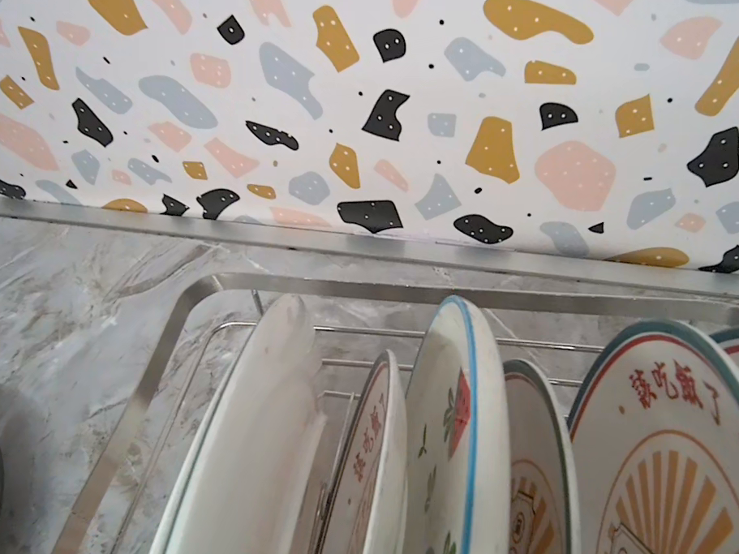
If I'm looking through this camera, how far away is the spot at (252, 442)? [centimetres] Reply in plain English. Relative to the camera, the spot at (252, 442) sits at a depth of 17.0 cm.
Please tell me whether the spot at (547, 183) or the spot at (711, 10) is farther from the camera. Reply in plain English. Between the spot at (547, 183) and the spot at (711, 10), the one lying at greater depth is the spot at (547, 183).
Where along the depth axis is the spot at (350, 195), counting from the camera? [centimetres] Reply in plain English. The z-distance from the camera to the spot at (350, 195) is 48.2 cm.
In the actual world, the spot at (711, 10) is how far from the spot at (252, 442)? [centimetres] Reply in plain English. The estimated distance from the spot at (252, 442) to the spot at (711, 10) is 32.4 cm.
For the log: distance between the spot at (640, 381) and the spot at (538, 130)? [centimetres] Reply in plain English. Straight-line distance, the spot at (640, 381) to the spot at (538, 130): 21.9 cm.
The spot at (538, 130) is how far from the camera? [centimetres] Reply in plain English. The distance between the lens and the spot at (538, 130) is 38.5 cm.
